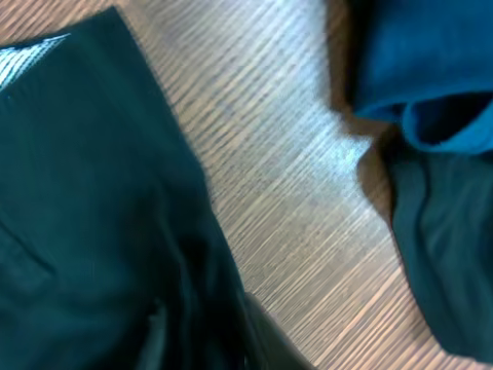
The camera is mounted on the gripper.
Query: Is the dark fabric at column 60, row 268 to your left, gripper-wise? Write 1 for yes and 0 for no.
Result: 1
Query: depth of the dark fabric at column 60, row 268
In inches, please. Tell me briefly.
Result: Its depth is about 5 in.
